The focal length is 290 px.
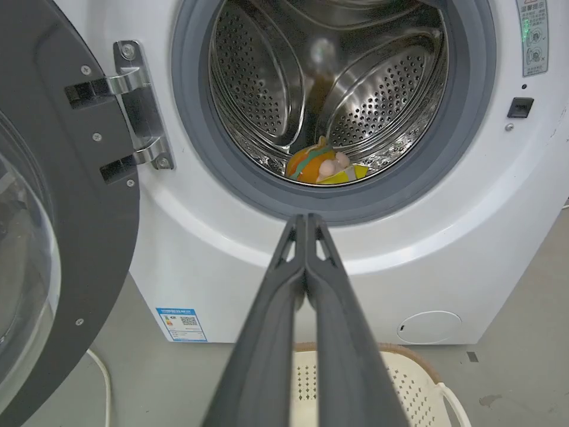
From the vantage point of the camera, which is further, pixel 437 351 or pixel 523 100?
pixel 437 351

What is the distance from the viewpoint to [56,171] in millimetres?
259

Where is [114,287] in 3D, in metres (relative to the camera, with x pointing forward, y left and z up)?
(0.346, 0.193, -0.085)

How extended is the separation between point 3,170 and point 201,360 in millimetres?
486

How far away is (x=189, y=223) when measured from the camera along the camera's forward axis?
16.26 inches

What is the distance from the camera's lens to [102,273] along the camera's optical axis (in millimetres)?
326

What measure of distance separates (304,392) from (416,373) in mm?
184

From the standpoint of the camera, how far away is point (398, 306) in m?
0.473

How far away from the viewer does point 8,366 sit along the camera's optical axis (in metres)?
0.220

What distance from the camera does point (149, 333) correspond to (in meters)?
0.650

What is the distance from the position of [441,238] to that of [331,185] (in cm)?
18.4

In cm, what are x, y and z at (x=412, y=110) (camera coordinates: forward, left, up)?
(64.8, -29.9, 24.2)

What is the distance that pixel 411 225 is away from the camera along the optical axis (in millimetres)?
393

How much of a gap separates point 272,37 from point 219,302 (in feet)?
1.780

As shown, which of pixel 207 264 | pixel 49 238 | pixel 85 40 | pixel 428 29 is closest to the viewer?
pixel 49 238

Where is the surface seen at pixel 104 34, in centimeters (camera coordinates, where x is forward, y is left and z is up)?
(28.5, 17.5, 17.4)

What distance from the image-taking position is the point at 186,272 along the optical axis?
46.3cm

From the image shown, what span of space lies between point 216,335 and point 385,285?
337 millimetres

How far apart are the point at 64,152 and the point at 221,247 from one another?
0.220 metres

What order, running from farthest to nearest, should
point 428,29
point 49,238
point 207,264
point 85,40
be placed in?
point 428,29, point 207,264, point 85,40, point 49,238

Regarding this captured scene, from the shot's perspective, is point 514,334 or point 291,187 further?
point 514,334

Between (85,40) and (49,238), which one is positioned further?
(85,40)

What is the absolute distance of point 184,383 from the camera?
1.846ft
